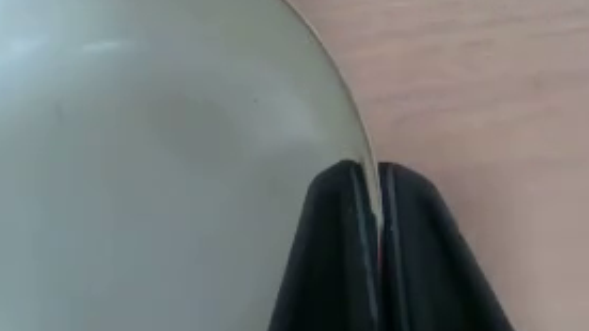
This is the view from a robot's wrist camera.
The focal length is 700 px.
(1) Estimate the camera's range to pixel (186,90). Give it in centimeters. Round it. Spell it out.
Solution: seventeen centimetres
(2) Is the gap between the camera and pixel (227,180) smaller than 7 centimetres? Reply YES or NO.
Solution: NO
(3) Where along the depth axis is the small bowl seen at (45,248), counting from the camera (centimeters)? Round it. Spell it out.
Solution: seventeen centimetres
(4) Find the distance between pixel (570,116) and the camera. Give it in centimeters. Round it. Spell it out.
Solution: eighteen centimetres
(5) So how far is the small bowl seen at (45,248) from pixel (137,50) (centimeters)? Round it. Spell it out.
Solution: five centimetres
(6) Tell which is farther away: pixel (101,80) or pixel (312,56).
Solution: pixel (101,80)
(7) Please estimate how far pixel (312,56) lies from pixel (186,90). Give it in centimeters. Round it. Spell it out.
Solution: four centimetres
